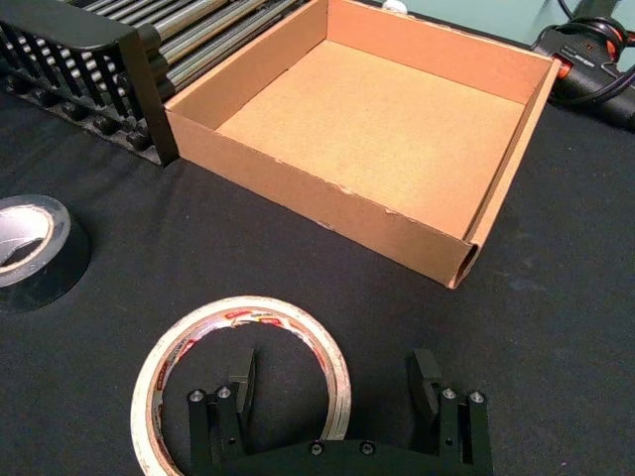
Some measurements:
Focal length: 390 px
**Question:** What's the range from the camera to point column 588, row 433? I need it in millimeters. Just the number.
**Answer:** 169

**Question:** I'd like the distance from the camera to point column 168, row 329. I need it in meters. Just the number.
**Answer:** 0.193

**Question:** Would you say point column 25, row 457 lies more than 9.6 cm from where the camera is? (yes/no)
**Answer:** Yes.

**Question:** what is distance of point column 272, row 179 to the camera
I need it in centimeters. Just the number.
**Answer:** 22.7

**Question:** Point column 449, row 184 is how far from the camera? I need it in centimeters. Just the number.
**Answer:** 25.6

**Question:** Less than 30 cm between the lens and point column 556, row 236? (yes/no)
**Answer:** Yes.

